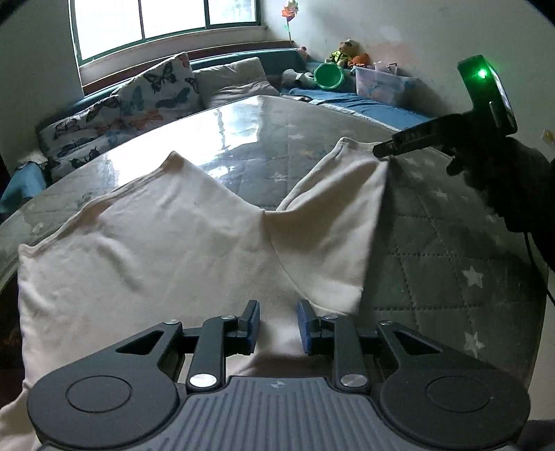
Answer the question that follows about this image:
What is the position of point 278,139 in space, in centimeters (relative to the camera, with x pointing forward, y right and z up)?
(38.7, -0.3, 16.6)

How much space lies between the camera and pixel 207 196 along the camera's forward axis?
26.6 centimetres

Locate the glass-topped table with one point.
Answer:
(451,250)

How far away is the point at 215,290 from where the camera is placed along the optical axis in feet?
0.618

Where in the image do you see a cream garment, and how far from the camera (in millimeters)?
(156,243), 226 millimeters

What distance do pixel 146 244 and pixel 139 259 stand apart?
0.060 ft

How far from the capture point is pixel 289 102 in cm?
54.8

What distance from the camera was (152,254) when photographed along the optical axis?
0.217 m

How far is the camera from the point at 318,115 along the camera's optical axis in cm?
47.3

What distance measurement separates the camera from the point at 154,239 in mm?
230

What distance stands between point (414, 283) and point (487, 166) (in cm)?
14.3

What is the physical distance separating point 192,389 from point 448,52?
2.153 m

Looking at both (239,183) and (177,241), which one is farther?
(239,183)

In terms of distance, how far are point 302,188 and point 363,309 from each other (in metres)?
0.142

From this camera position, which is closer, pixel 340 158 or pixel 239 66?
pixel 340 158

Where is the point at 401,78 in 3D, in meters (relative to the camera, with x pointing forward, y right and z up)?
(1.390, 0.854, 1.160)

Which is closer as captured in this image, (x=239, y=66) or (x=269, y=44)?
(x=239, y=66)

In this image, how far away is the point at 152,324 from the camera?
0.169 m

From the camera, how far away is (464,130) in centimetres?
18.4
